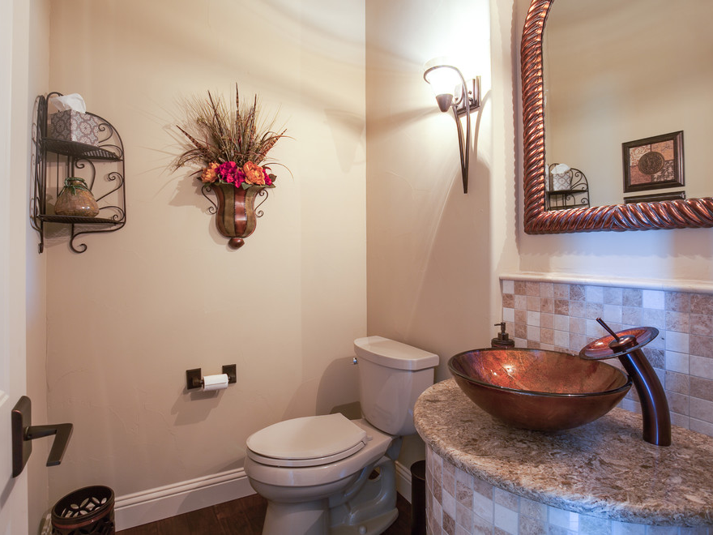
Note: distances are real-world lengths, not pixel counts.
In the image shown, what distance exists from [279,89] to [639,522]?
211cm

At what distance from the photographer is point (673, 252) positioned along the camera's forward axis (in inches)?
38.9

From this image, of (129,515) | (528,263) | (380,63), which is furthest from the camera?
(380,63)

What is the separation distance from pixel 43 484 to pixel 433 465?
1530 millimetres

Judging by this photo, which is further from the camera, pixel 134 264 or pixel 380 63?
pixel 380 63

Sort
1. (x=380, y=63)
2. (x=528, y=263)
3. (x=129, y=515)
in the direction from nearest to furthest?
(x=528, y=263) → (x=129, y=515) → (x=380, y=63)

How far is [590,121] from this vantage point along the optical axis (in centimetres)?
115

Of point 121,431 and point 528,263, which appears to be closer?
point 528,263

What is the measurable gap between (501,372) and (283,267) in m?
1.26

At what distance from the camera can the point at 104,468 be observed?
1.59 m

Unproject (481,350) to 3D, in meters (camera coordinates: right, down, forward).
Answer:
(0.37, 0.24, 1.11)

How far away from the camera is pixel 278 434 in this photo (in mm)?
1522

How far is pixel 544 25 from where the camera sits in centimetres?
126

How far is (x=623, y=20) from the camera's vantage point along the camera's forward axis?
107 cm

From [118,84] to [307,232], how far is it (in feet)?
3.54

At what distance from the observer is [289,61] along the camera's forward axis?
2008 millimetres

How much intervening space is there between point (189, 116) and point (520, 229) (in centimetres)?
155

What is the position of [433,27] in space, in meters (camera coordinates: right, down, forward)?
(0.35, -1.09, 1.70)

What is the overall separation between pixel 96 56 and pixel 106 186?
0.55 metres

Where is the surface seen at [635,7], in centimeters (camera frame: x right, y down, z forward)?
(77, -71, 105)

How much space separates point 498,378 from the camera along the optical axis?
1.05 m

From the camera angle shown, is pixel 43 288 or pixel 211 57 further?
pixel 211 57

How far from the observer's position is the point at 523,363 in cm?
107
